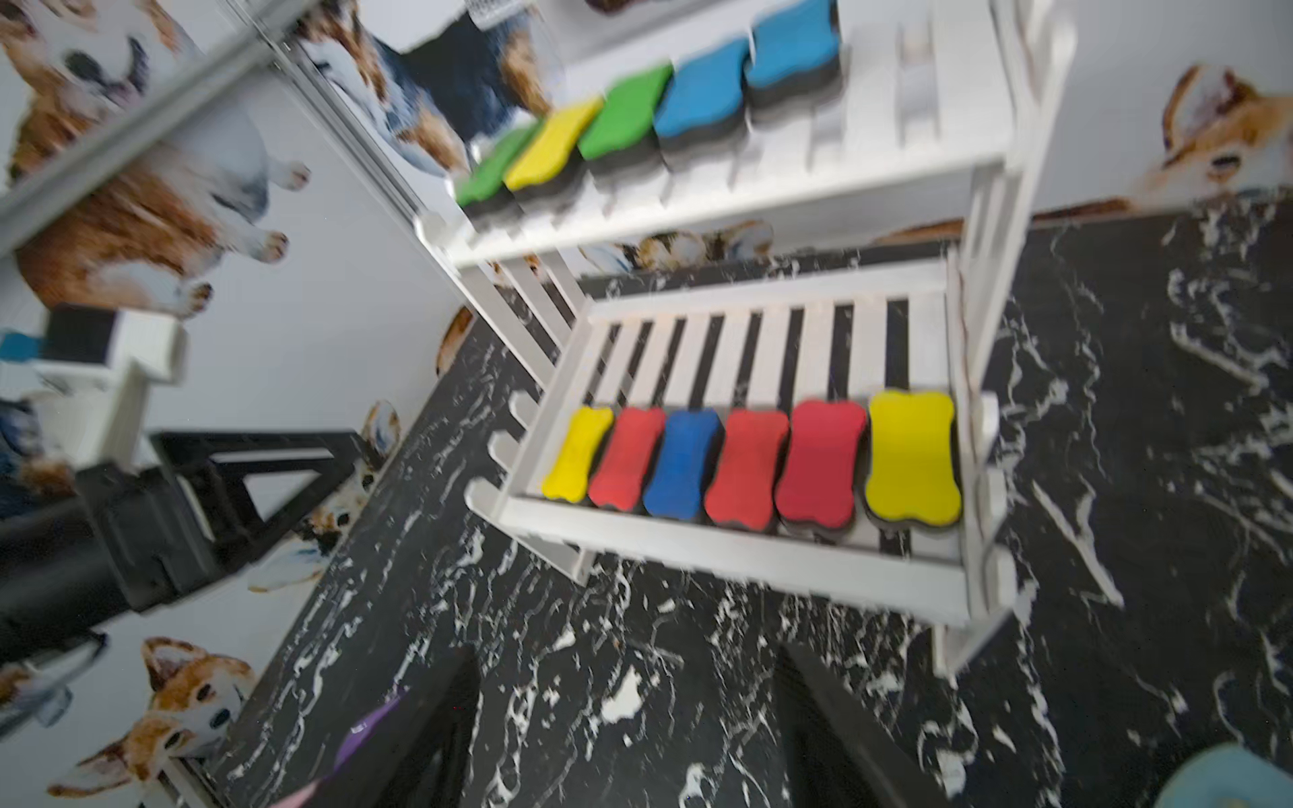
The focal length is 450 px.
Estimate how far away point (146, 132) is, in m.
0.484
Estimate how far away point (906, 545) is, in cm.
22.3
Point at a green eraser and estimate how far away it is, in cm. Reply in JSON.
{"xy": [482, 183], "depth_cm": 25.2}
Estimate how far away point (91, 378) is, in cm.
22.0
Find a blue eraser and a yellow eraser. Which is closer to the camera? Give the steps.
Blue eraser: pixel (675, 492), depth: about 26.6 cm
Yellow eraser: pixel (590, 422), depth: about 32.6 cm
Compare the depths: 26.6 < 32.6
Closer: blue eraser
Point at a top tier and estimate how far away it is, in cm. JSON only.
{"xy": [922, 119], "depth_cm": 16.5}
